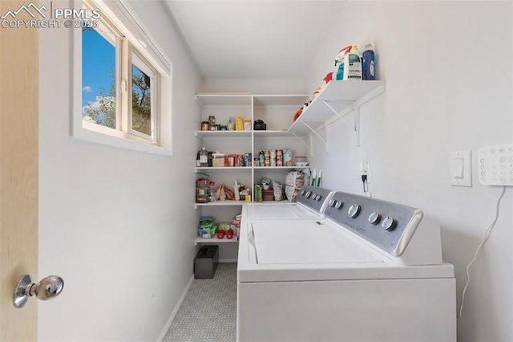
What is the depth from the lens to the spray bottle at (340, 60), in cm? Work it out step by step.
Opposite edges: (346, 46), (336, 80)
True size across the view ≈ 19.9 cm
Size in pixels = √((346 − 336)² + (80 − 46)²) = 35 px
Focal length ≈ 220 px
Distance = focal length × true size / size in pixels = 220 × 19.9 / 35 = 125.1 cm
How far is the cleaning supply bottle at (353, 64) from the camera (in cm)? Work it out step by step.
Opposite edges: (352, 45), (352, 79)
True size across the view ≈ 17.7 cm
Size in pixels = 79 − 45 = 34 px
Distance = focal length × true size / size in pixels = 220 × 17.7 / 34 = 114.5 cm
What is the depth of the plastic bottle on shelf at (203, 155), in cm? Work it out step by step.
Opposite edges: (203, 147), (203, 166)
True size across the view ≈ 24.0 cm
Size in pixels = 166 − 147 = 19 px
Distance = focal length × true size / size in pixels = 220 × 24.0 / 19 = 277.9 cm
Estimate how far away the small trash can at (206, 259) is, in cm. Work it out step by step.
Opposite edges: (206, 244), (206, 279)
True size across the view ≈ 39.2 cm
Size in pixels = 279 − 244 = 35 px
Distance = focal length × true size / size in pixels = 220 × 39.2 / 35 = 246.4 cm
